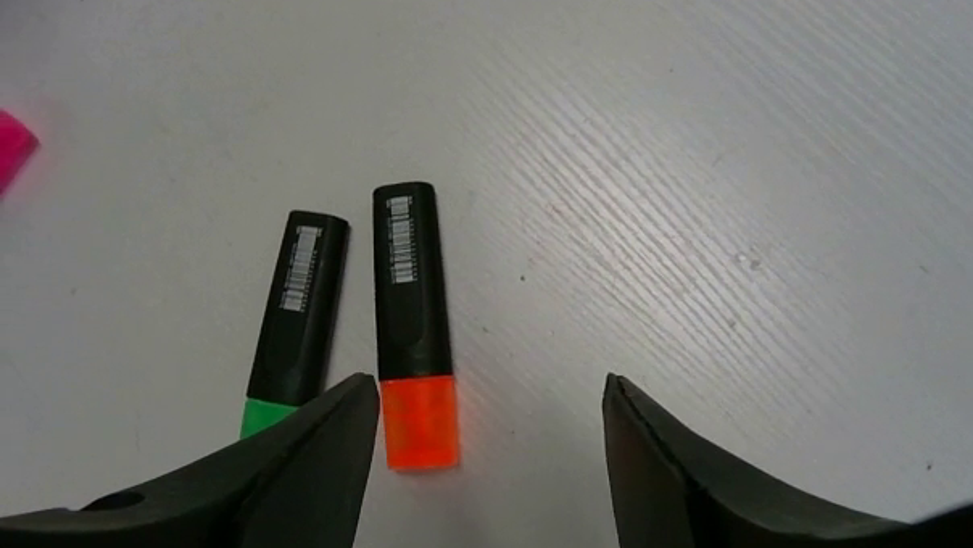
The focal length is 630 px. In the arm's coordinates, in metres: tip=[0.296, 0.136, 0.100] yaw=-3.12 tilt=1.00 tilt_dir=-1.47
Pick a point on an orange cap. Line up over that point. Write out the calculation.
Orange cap: pixel (421, 406)
Going straight down, the gripper lands at: (525, 390)
Gap right in the image ~ -0.036 m
Gap up in the image ~ -0.006 m
Image right, in the arm's axes = (cos(yaw), sin(yaw)) = (cos(-3.12), sin(-3.12)) = (-1.000, -0.022)
Image up, in the arm's axes = (-sin(yaw), cos(yaw)) = (0.022, -1.000)
Move = gap right * image right + gap up * image up = -0.036 * (-1.000, -0.022) + (-0.006) * (0.022, -1.000) = (0.036, 0.007) m
Target = tip + move = (0.296, 0.136) + (0.036, 0.007) = (0.332, 0.143) m
Distance to move = sqrt(0.036**2 + 0.007**2) = 0.037 m
Lined up before the move (within 0.02 m)? 0.037 >= 0.02, so no
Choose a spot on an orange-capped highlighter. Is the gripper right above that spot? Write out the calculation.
Orange-capped highlighter: pixel (413, 339)
Going straight down, the gripper lands at: (525, 390)
Gap right in the image ~ -0.040 m
Gap up in the image ~ 0.018 m
Image right, in the arm's axes = (cos(yaw), sin(yaw)) = (cos(-3.12), sin(-3.12)) = (-1.000, -0.022)
Image up, in the arm's axes = (-sin(yaw), cos(yaw)) = (0.022, -1.000)
Move = gap right * image right + gap up * image up = -0.040 * (-1.000, -0.022) + 0.018 * (0.022, -1.000) = (0.040, -0.017) m
Target = tip + move = (0.296, 0.136) + (0.040, -0.017) = (0.336, 0.119) m
Distance to move = sqrt(0.040**2 + (-0.017)**2) = 0.043 m
Lined up (within 0.02 m)? 0.043 >= 0.02, so no
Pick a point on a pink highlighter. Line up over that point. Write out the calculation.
Pink highlighter: pixel (20, 141)
Going straight down, the gripper lands at: (525, 390)
Gap right in the image ~ -0.214 m
Gap up in the image ~ 0.101 m
Image right, in the arm's axes = (cos(yaw), sin(yaw)) = (cos(-3.12), sin(-3.12)) = (-1.000, -0.022)
Image up, in the arm's axes = (-sin(yaw), cos(yaw)) = (0.022, -1.000)
Move = gap right * image right + gap up * image up = -0.214 * (-1.000, -0.022) + 0.101 * (0.022, -1.000) = (0.216, -0.096) m
Target = tip + move = (0.296, 0.136) + (0.216, -0.096) = (0.512, 0.040) m
Distance to move = sqrt(0.216**2 + (-0.096)**2) = 0.236 m
Lined up before the move (within 0.02 m)? 0.236 >= 0.02, so no
